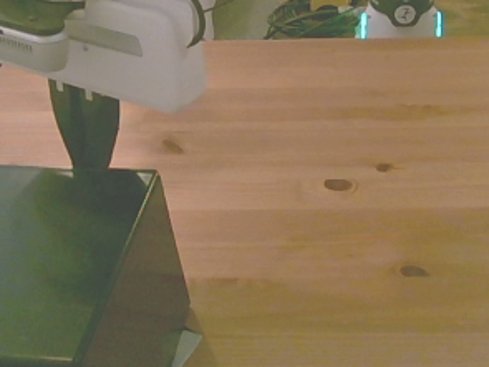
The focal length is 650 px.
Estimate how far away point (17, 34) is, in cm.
46.7
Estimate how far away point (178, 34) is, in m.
0.417
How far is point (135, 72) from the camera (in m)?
0.433
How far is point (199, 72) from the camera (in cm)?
44.4
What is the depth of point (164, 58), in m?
0.418
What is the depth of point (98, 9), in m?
0.424
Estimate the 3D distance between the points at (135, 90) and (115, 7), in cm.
5.8
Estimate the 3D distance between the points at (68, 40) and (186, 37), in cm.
8.9
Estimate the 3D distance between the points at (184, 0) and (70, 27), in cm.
9.2
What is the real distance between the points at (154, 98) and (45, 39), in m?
0.094
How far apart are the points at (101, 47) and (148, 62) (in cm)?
3.8
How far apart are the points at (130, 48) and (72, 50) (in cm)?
4.9
